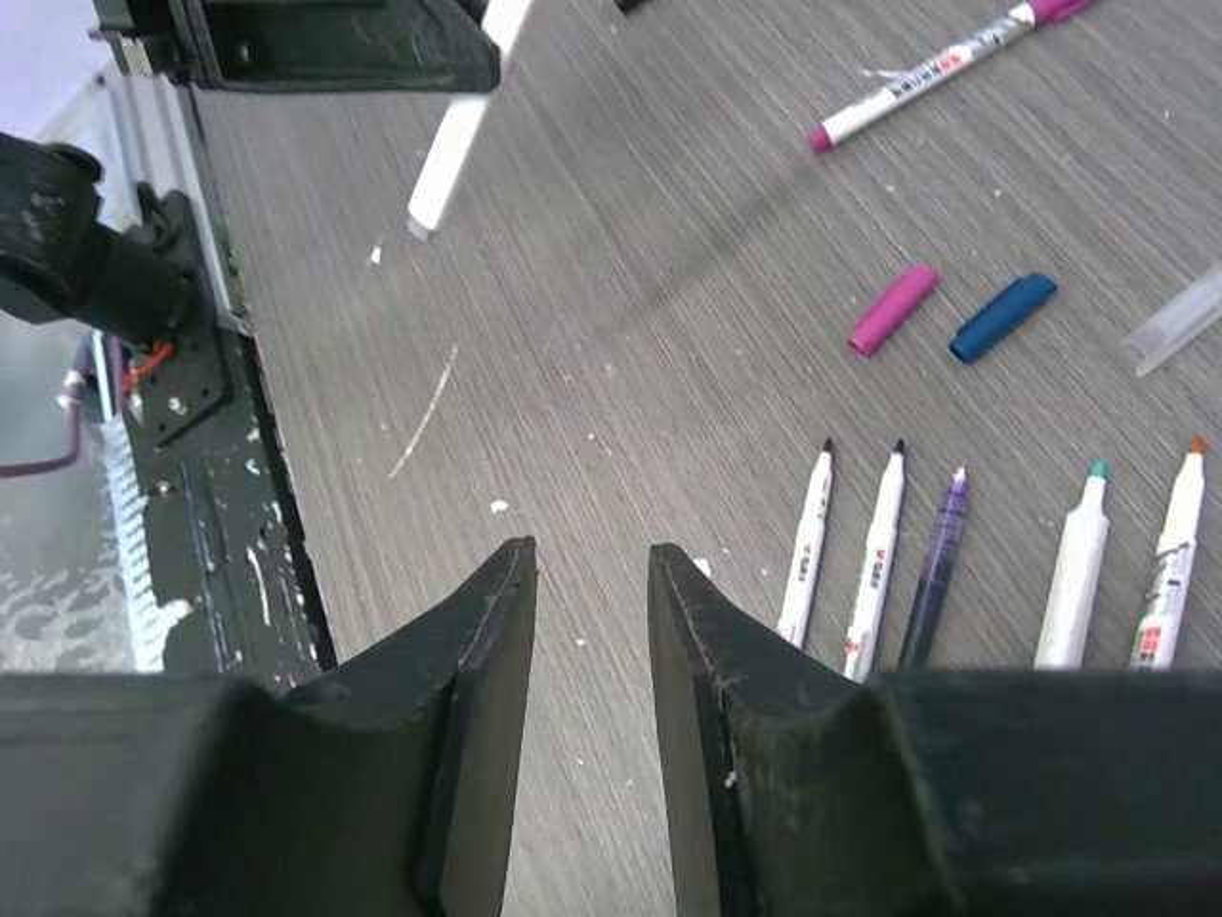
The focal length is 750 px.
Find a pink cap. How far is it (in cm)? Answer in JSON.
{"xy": [894, 308], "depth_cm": 30.1}
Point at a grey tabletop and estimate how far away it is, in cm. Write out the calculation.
Pixel: (631, 285)
Edge pixels: (307, 533), (1142, 319)
Size in pixels = sqrt((1142 - 307)**2 + (533 - 319)**2) = 862 px
Actual size ~ 39.7 cm
Distance from the camera = focal length * actual size / size in pixels = 750 * 39.7 / 862 = 34.5 cm
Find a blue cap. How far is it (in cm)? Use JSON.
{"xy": [1003, 316], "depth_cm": 28.3}
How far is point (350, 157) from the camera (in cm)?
48.6
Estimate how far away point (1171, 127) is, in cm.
28.5
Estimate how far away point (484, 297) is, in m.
0.406
